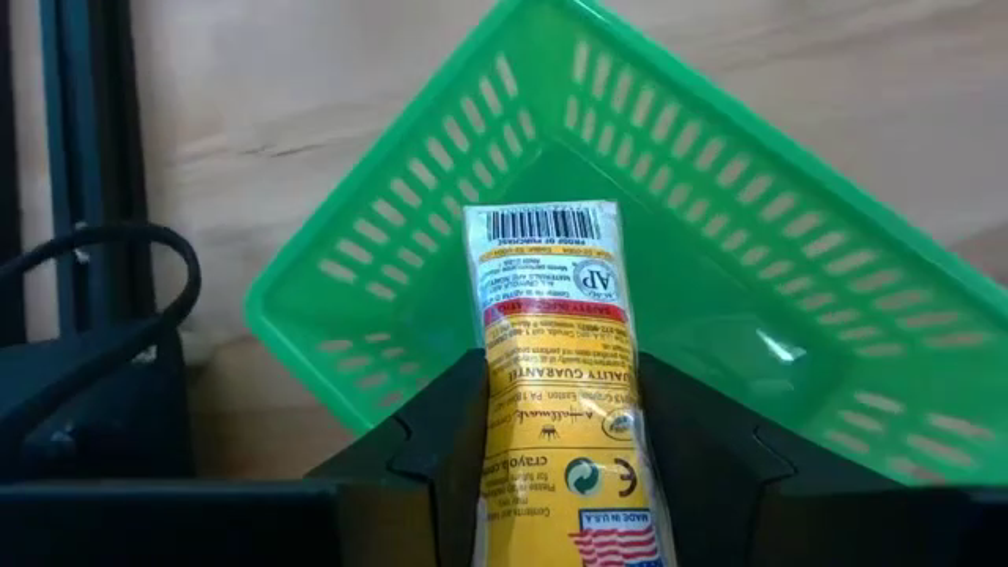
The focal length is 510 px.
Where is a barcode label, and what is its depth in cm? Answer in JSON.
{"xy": [555, 222], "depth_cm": 11.2}
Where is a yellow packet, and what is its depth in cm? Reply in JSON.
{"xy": [572, 511], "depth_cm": 8.0}
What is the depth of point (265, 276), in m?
0.124
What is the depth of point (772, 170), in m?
0.122
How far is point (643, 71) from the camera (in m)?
0.125
